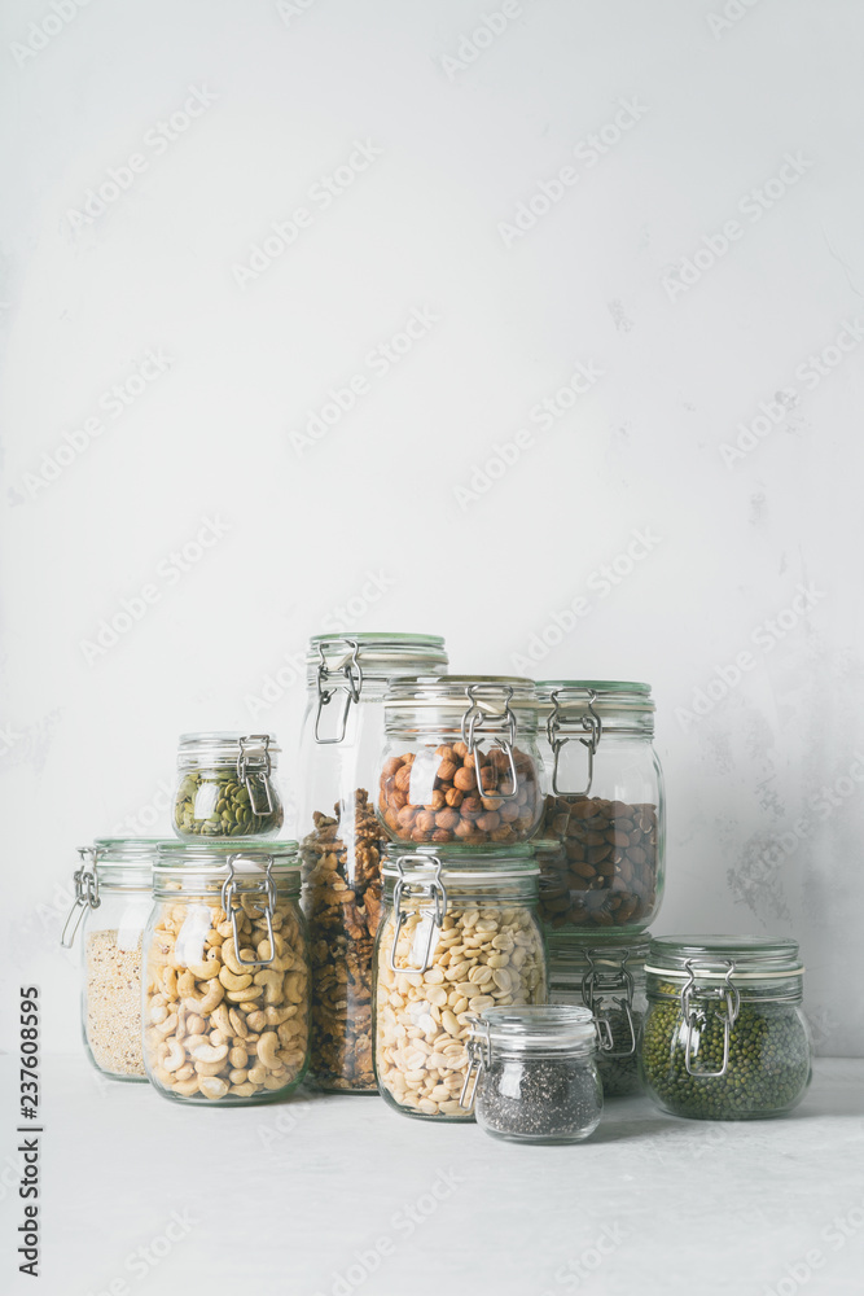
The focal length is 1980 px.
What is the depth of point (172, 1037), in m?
1.265
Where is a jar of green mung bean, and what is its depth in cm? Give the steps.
Location: (724, 1027)
Edges: (714, 936), (735, 1120)
Apparent span = sqrt((735 - 714)**2 + (1120 - 936)**2) = 185 px
Physical span ~ 11.5 cm
Depth = focal length * physical span / apparent span = 1980 * 11.5 / 185 = 123.1 cm
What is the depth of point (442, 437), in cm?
150.2
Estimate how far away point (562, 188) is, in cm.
150.0
